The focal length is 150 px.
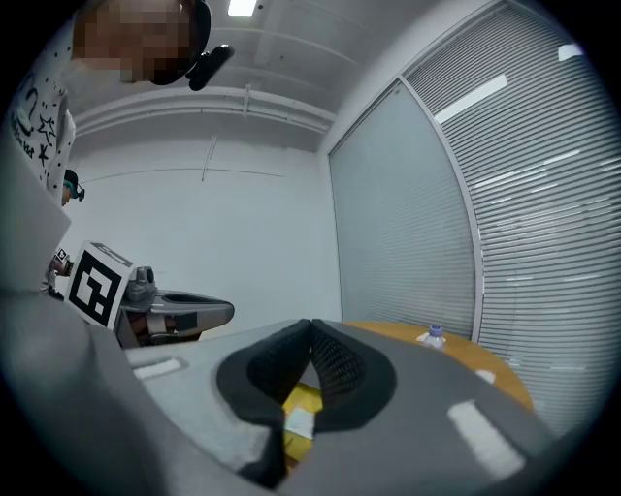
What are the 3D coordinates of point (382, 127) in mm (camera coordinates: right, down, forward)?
(551, -927, 881)

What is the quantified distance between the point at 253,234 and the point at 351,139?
4.453ft

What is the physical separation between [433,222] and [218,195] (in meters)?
1.78

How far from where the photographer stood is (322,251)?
5.288ft

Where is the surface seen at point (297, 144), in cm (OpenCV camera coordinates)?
(-19.8, -142.5, 179.5)

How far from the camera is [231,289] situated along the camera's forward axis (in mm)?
1218

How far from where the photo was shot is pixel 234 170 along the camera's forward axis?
142.0 cm

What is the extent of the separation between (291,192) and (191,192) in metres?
1.09

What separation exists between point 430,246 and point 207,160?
7.137ft

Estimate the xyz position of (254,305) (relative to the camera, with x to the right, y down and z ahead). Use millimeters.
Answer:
(-531, 550, 1264)

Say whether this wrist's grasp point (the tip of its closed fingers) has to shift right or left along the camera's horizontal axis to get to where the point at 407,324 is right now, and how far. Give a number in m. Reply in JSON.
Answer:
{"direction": "right", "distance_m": 0.581}

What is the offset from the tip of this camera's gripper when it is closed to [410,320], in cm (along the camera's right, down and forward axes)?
(59.9, 38.5, 61.6)

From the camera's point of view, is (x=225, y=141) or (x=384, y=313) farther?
(x=225, y=141)

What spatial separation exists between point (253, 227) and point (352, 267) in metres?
1.02

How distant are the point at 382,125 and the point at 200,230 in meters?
1.82

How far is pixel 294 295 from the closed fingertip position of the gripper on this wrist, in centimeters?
139.0

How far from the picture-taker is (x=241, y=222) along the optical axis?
4.462ft

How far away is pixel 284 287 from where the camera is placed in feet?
4.59

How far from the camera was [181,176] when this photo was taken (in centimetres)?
118.9

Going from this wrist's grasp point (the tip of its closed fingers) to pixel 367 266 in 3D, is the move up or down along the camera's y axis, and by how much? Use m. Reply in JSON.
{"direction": "down", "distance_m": 0.102}

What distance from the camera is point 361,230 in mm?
1152

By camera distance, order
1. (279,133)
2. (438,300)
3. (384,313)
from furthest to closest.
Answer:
1. (279,133)
2. (384,313)
3. (438,300)

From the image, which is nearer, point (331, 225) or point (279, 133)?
point (331, 225)

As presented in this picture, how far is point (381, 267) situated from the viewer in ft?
3.15

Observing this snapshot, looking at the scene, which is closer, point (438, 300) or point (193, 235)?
point (438, 300)

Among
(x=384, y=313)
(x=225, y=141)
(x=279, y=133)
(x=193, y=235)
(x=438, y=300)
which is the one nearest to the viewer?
(x=438, y=300)

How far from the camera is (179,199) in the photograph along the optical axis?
3.802 feet
